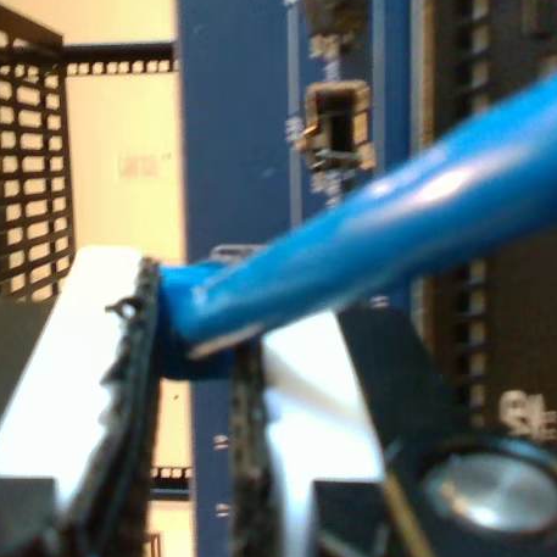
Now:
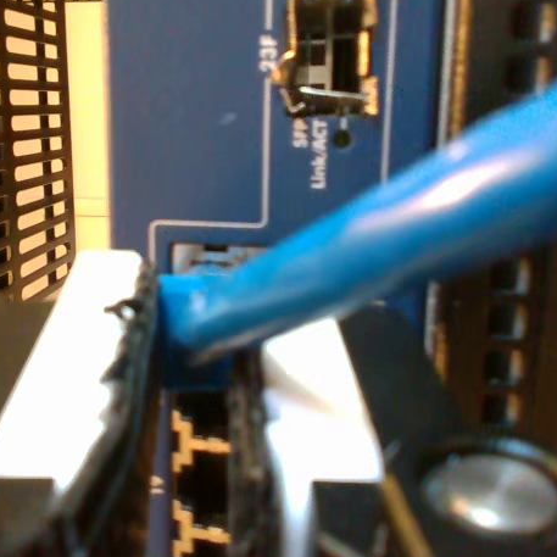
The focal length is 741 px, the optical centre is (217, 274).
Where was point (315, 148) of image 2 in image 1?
[329, 192]
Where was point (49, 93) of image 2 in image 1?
[53, 159]
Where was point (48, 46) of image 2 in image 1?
[51, 117]
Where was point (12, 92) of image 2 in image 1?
[24, 158]
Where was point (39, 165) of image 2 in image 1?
[46, 223]
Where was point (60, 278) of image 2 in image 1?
hidden
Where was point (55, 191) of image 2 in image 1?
[59, 248]
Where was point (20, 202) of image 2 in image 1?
[30, 258]
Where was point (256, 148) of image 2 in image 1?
[287, 193]
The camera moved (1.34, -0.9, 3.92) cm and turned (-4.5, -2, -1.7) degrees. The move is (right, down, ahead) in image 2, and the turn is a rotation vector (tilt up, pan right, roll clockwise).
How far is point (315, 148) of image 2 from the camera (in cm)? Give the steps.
Same point in image 1: (329, 192)
Lens distortion: small
Without the rotation = (329, 192) rotated by (4.5, 2, 1.7) degrees = (360, 136)
Parallax in x = 360 - 315 = 45 px
Pixels from centre = 360 - 217 = 143 px
Depth = (focal length × move right - pixels from centre × move ahead) / parallax = (741 × 1.34 - 143 × 3.92) / 45 = (992.94 - 560.56) / 45 = 432.38 / 45 = 9.6 cm
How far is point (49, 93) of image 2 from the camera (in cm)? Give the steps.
Same point in image 1: (53, 159)
Lens distortion: small
Without the rotation = (53, 159) rotated by (4.5, 2, 1.7) degrees = (82, 95)
Parallax in x = 82 - 49 = 33 px
Pixels from centre = 82 - 217 = -135 px
Depth = (focal length × move right - pixels from centre × move ahead) / parallax = (741 × 1.34 - (-135) × 3.92) / 33 = (992.94 - (-529.2)) / 33 = 1522.14 / 33 = 46.1 cm
